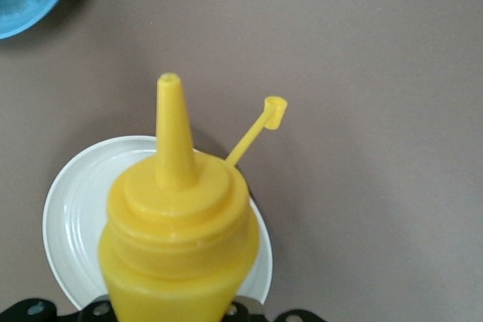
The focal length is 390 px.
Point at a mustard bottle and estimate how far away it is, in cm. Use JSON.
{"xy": [179, 246], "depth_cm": 9.0}
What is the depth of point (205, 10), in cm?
28.5
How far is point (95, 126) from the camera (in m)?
0.328
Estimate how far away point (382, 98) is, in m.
0.276
